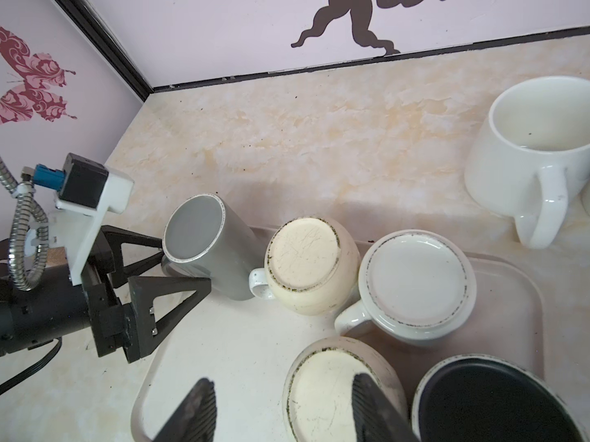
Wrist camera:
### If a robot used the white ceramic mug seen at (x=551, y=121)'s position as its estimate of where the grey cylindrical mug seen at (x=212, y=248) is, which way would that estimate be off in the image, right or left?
Right

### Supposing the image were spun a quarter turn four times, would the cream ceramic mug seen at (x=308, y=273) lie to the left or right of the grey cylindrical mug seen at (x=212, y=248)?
Right

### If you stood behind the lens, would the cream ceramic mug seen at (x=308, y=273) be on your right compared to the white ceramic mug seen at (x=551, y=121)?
No

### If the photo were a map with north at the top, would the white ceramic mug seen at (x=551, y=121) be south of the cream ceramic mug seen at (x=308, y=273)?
No

